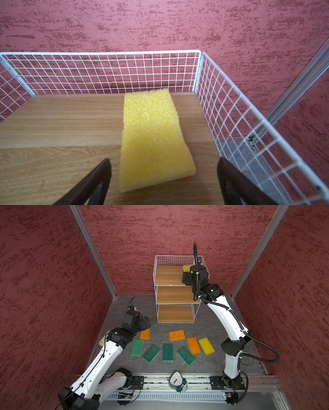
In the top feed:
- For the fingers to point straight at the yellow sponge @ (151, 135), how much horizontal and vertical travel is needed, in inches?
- left 0.4 inches; up 0.0 inches
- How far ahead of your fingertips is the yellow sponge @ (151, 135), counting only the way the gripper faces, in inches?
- 1.3 inches
